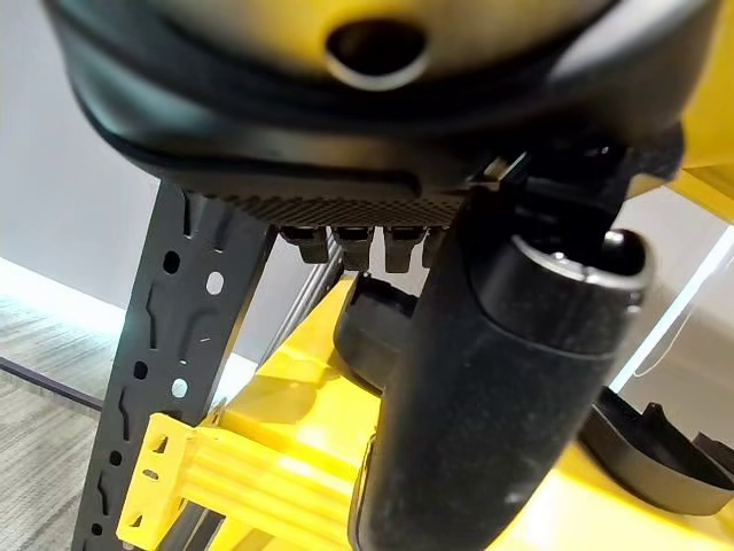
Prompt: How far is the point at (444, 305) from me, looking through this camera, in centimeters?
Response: Close to 6.8 centimeters.

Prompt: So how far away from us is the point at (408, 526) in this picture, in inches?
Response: Roughly 3.4 inches.

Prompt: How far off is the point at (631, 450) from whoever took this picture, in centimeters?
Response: Roughly 32.1 centimeters from the viewpoint.

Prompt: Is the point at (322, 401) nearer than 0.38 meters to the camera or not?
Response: yes

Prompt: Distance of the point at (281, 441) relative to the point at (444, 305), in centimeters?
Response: Somewhere around 16.4 centimeters.

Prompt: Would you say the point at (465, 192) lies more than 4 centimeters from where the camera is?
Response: yes

